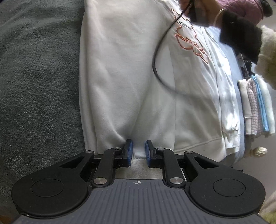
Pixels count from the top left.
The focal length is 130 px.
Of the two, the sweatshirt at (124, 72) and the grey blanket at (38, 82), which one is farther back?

the sweatshirt

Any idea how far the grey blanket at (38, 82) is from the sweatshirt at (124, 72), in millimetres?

98 mm

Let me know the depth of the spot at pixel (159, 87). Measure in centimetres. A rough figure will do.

18 cm

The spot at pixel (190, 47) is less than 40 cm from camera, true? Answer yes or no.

yes

